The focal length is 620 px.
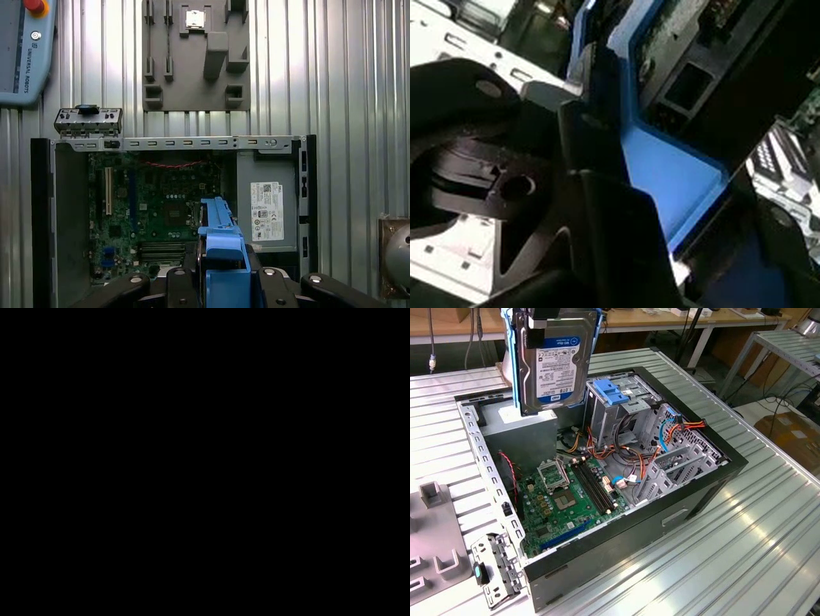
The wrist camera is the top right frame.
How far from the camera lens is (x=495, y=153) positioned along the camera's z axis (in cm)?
10.7

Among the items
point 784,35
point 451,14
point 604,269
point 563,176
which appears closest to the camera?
point 604,269

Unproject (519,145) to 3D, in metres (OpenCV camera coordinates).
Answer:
(-0.017, -0.002, 0.110)

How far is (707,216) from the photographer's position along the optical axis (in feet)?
0.453

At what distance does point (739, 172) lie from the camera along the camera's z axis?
0.471ft

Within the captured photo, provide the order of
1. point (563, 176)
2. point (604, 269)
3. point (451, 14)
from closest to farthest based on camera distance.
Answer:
point (604, 269)
point (563, 176)
point (451, 14)

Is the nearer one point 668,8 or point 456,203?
point 456,203

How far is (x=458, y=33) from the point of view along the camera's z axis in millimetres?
315

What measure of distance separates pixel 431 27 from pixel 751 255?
24.3cm

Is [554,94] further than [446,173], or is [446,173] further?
[554,94]

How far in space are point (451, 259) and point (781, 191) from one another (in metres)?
0.366

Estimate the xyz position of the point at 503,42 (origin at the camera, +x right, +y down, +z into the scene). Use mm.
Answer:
(-59, -60, 330)

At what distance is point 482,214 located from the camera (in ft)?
0.365

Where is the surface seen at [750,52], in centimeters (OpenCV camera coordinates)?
(2.8, -2.1, 13.0)

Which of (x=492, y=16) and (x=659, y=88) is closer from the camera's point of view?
(x=659, y=88)

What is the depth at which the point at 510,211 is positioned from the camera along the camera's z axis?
0.113 m

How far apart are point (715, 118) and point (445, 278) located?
1.821 feet

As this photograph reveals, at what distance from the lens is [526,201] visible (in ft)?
0.372

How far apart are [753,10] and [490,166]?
6.2cm

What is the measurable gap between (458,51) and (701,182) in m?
0.217

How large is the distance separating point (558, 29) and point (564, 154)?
33.0cm

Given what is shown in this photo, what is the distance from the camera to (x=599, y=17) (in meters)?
0.208

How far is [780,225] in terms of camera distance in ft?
0.416
